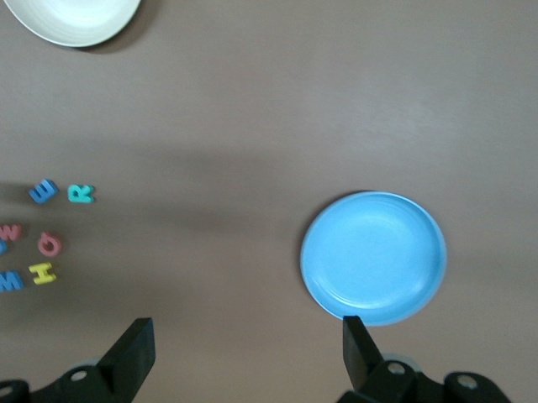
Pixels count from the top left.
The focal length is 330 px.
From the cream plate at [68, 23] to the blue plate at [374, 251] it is 0.529m.
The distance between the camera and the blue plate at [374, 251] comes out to 0.467m.
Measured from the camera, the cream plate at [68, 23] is 0.438m away.
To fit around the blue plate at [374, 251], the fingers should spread 0.198m.
